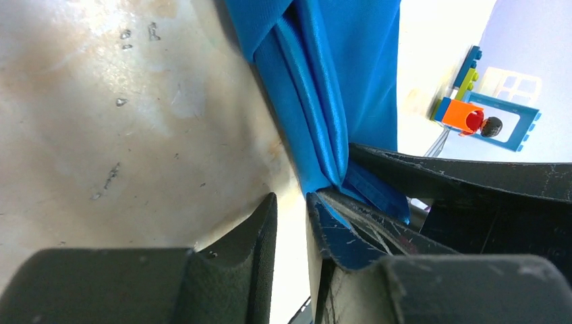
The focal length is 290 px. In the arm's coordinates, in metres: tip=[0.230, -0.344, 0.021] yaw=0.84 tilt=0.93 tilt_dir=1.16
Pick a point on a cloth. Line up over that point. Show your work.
Cloth: at (318, 44)
Spot straight below the gripper: (276, 192)
Gap right in the picture ≈ 0.004 m
Gap up in the picture ≈ 0.077 m
Picture right, in the arm's axes = (cos(yaw), sin(yaw)) = (cos(0.84), sin(0.84)) = (0.667, 0.745)
Picture up, in the arm's axes = (-sin(yaw), cos(yaw)) = (-0.745, 0.667)
Move = gap right · picture right + gap up · picture up = 0.004 · (0.667, 0.745) + 0.077 · (-0.745, 0.667) = (-0.055, 0.054) m
New position = tip + move = (0.230, -0.344) + (-0.055, 0.054) = (0.175, -0.290) m
Distance to move = √((-0.055)² + 0.054²) = 0.077 m
Lined up before moving (within 0.02 m)? 0.077 ≥ 0.02, so no
